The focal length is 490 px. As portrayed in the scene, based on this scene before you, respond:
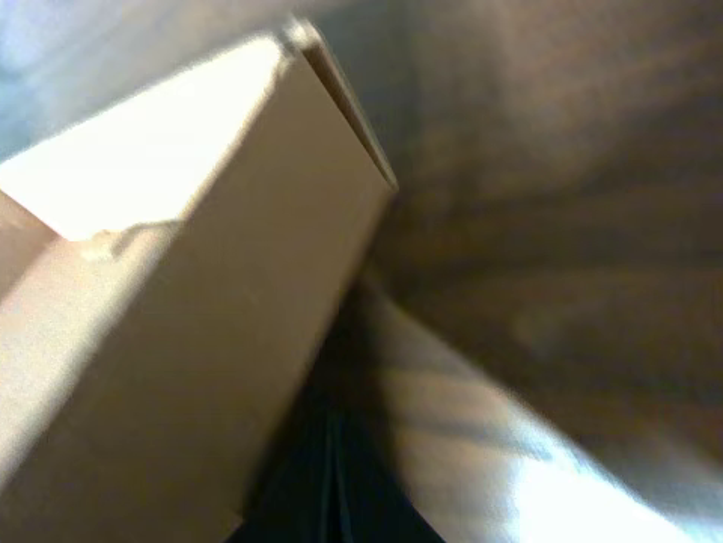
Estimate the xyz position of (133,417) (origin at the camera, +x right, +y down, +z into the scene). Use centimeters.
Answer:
(-3.5, 2.2, 7.3)

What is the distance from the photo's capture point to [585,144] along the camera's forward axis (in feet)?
0.328

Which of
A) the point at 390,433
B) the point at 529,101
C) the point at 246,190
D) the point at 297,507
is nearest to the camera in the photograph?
the point at 297,507

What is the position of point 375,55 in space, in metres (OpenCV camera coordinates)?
(0.004, -0.058, 0.130)

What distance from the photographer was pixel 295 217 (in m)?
0.095

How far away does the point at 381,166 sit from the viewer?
0.377ft

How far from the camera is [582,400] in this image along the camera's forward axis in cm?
10.2

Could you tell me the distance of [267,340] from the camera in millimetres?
94

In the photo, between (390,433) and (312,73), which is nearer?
(312,73)

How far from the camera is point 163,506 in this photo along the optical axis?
79 millimetres

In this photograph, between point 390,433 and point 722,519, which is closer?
point 722,519

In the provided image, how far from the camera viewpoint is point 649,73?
9.3 cm

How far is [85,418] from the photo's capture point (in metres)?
0.067

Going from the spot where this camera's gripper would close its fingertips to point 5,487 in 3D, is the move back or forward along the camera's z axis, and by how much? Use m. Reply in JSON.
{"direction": "back", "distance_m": 0.035}

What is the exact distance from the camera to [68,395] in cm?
6.5

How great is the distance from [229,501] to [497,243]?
0.254ft

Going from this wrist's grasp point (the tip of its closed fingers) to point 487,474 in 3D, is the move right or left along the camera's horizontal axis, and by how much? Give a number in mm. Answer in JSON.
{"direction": "right", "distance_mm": 35}

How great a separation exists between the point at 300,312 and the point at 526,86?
6.8 centimetres

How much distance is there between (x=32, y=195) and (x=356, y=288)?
157 mm

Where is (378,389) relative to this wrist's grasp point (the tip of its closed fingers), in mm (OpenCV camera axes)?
(10, -2, 38)

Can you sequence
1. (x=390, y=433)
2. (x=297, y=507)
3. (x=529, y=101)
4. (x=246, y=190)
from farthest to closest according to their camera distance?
(x=390, y=433) → (x=529, y=101) → (x=246, y=190) → (x=297, y=507)

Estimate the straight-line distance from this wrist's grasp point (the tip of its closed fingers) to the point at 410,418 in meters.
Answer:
0.037

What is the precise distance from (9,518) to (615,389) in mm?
103

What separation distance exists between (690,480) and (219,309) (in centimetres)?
9.1

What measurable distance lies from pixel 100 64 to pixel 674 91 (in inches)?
9.22

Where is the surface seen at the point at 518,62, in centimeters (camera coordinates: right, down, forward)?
(3.4, -4.5, 10.7)
